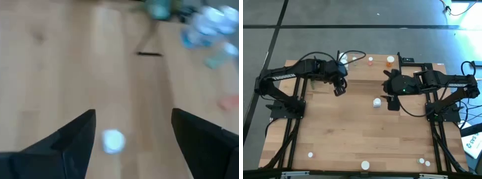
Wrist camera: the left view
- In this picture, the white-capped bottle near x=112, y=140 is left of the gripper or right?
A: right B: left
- B
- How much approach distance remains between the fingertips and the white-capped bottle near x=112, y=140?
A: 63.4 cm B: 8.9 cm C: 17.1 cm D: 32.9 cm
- C
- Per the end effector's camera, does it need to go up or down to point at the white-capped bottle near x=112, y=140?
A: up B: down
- B
